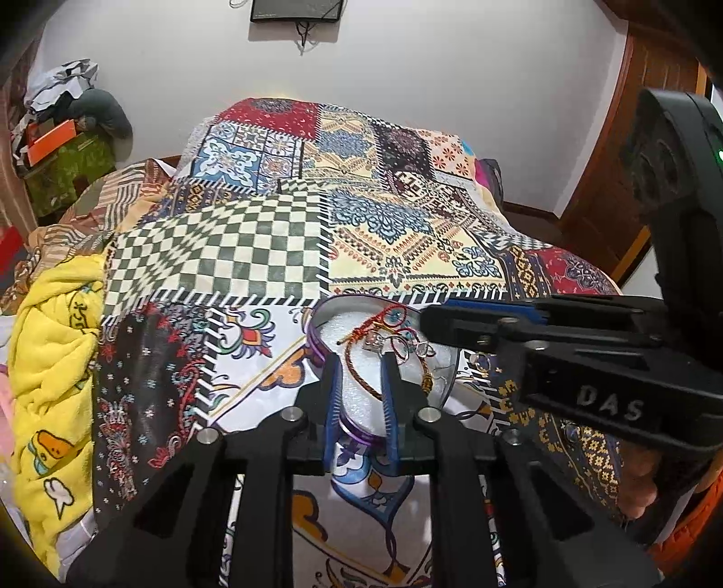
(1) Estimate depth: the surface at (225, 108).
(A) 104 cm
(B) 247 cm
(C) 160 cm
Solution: A
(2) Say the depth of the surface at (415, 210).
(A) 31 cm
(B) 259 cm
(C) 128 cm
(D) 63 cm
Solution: A
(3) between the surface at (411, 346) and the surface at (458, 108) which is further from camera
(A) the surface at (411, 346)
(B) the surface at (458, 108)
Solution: B
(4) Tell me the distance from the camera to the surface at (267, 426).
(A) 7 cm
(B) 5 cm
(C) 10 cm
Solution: A
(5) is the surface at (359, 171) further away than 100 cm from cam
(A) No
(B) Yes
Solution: A
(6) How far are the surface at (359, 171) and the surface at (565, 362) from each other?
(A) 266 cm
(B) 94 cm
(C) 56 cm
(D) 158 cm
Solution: C
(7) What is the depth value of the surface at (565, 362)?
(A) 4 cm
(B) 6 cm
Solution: B
